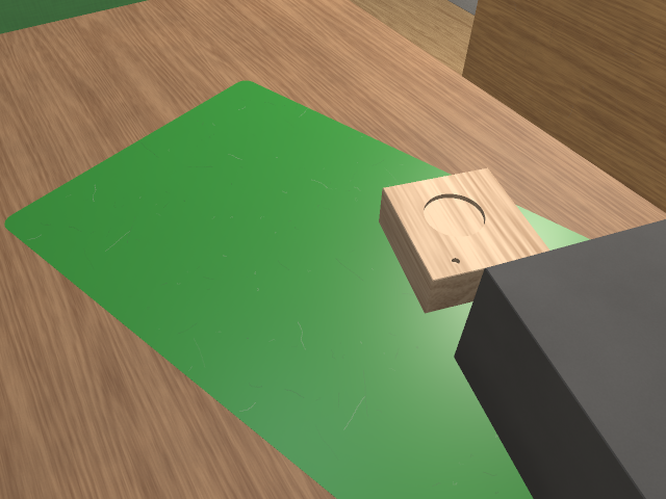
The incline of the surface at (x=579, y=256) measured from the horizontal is 0 degrees.
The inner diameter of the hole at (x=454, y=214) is 1.5 inches.
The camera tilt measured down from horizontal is 48 degrees.
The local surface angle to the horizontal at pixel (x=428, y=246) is 0 degrees.
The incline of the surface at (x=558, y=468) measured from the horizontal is 90 degrees.
